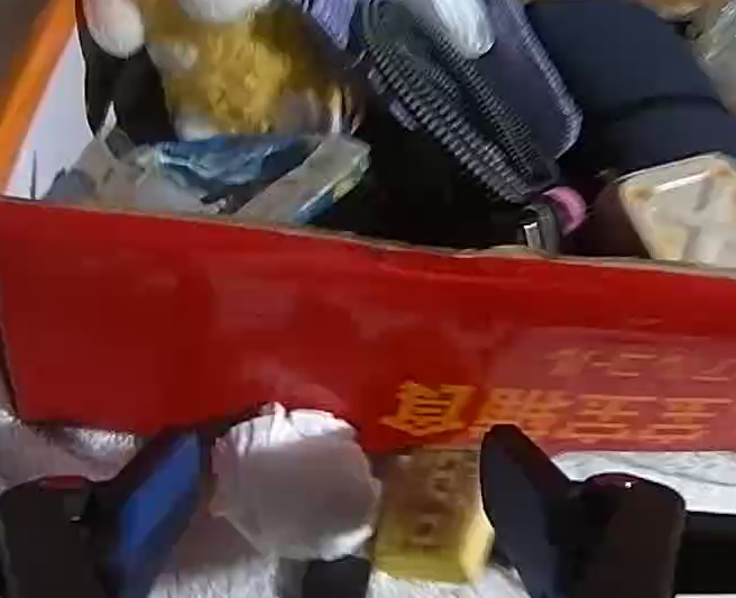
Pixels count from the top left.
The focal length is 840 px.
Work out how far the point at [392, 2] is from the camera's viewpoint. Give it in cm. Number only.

23

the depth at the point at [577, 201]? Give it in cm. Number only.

20

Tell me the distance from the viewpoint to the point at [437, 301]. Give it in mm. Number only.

154

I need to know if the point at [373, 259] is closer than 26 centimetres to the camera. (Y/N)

Y

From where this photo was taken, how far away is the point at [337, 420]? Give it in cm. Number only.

18

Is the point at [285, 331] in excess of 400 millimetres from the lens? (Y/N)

N

